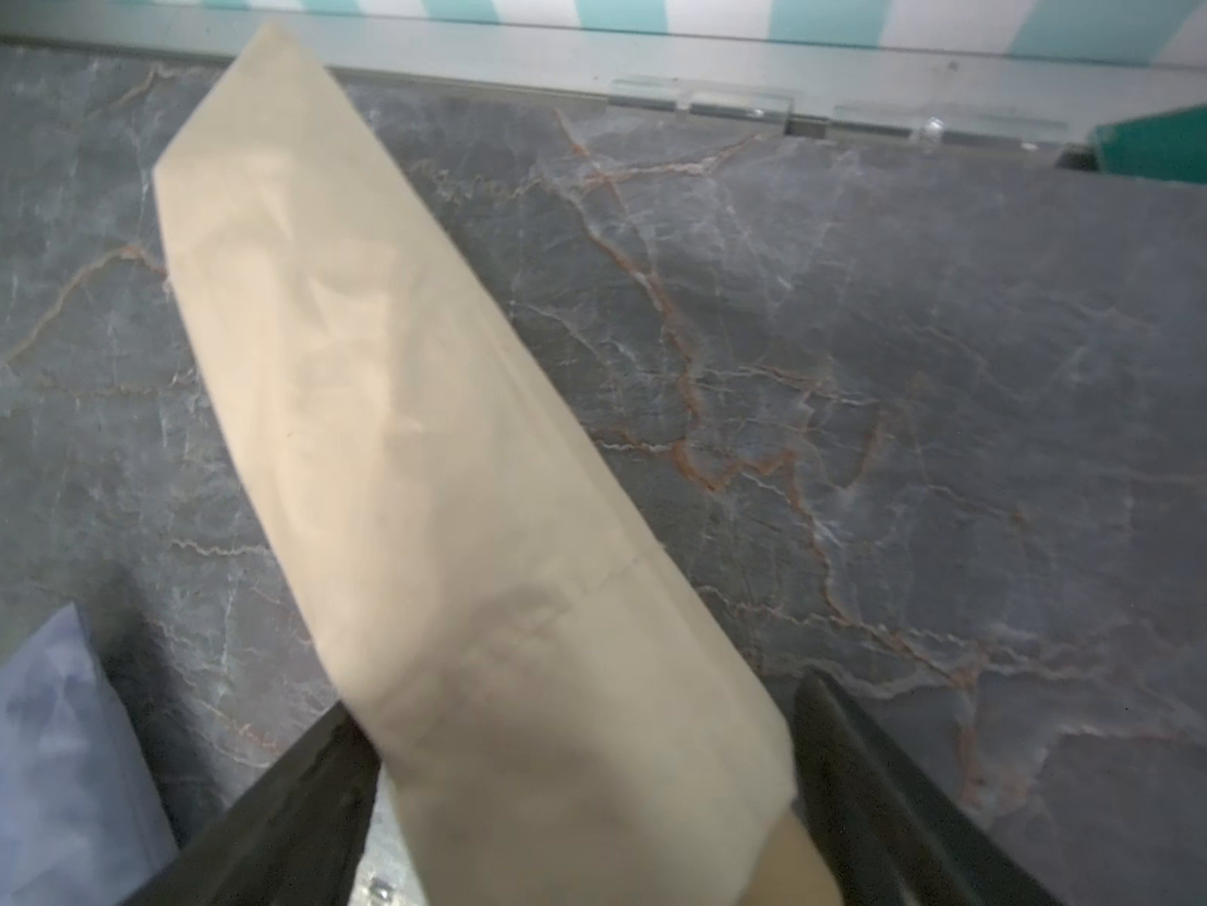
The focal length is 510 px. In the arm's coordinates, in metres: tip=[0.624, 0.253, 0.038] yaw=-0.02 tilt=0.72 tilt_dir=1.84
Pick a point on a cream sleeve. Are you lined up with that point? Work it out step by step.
Cream sleeve: pixel (414, 439)
Going straight down, the gripper lands at: (603, 704)
Error right in the picture ≈ -0.021 m
Error up in the picture ≈ 0.047 m
Picture right, in the arm's axes = (cos(yaw), sin(yaw)) = (cos(-0.02), sin(-0.02)) = (1.000, -0.020)
Picture up, in the arm's axes = (-sin(yaw), cos(yaw)) = (0.020, 1.000)
Move = error right × picture right + error up × picture up = -0.021 × (1.000, -0.020) + 0.047 × (0.020, 1.000) = (-0.020, 0.047) m
Target = tip + move = (0.624, 0.253) + (-0.020, 0.047) = (0.604, 0.300) m
Distance to move = √((-0.020)² + 0.047²) = 0.051 m
Lined up (within 0.02 m)? 0.051 ≥ 0.02, so no
